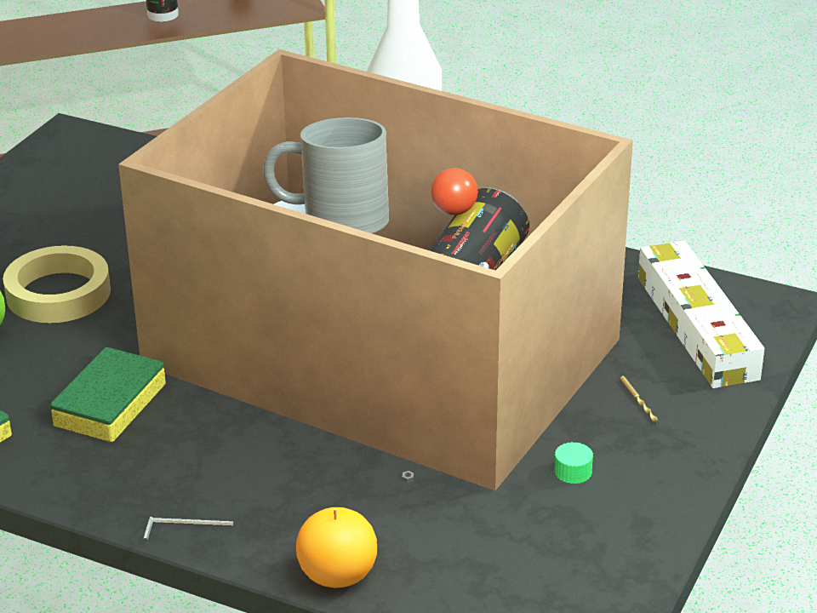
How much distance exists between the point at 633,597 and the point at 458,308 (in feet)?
0.896

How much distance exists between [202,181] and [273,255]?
0.188m

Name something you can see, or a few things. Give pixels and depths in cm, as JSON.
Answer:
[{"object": "mug", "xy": [339, 172], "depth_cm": 160.7}]

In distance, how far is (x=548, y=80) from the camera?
141.70 inches

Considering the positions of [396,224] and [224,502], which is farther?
[396,224]

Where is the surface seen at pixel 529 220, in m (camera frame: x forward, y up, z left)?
(1.750, 0.082, -0.115)

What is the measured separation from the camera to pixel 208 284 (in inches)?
64.82

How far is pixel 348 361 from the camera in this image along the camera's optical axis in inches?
63.18

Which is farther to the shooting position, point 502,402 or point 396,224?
point 396,224

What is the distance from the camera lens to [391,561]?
1520 mm

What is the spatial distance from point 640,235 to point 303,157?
1.575m

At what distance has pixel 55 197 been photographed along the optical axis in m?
2.010

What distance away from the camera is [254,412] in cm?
168.8

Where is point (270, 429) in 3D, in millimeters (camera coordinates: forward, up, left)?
(1667, -112, 125)

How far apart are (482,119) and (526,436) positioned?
30.6 cm

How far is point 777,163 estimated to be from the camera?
3.325 metres

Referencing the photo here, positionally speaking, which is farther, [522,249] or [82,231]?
[82,231]

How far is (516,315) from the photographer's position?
1522mm
